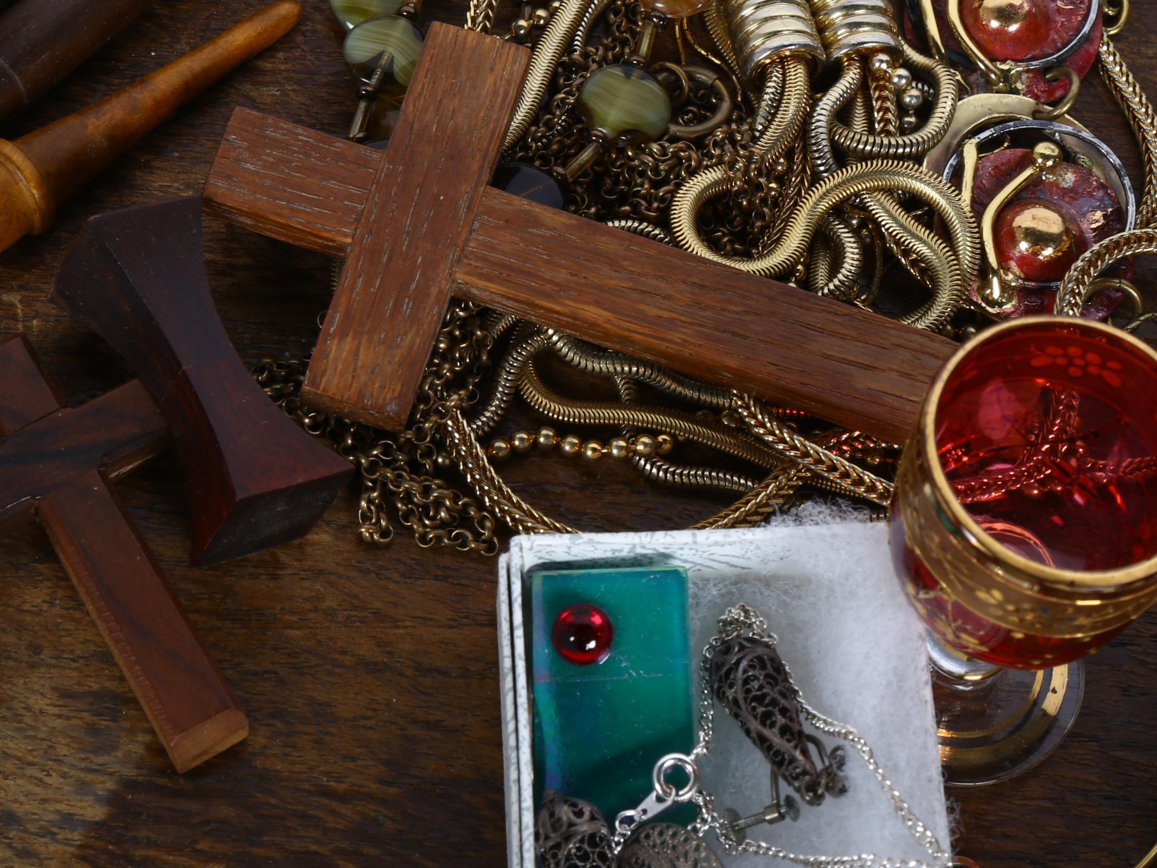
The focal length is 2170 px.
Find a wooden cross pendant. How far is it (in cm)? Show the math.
Location: (531, 261)
Edge pixels: (214, 161), (925, 389)
Apparent span = sqrt((925 - 214)**2 + (389 - 161)**2) = 747 px
Physical span ~ 13.6 cm
Distance from the camera = focal length * physical span / apparent span = 2170 * 13.6 / 747 = 39.5 cm
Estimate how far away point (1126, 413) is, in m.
0.36
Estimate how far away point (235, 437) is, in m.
0.37
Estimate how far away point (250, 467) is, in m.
0.37
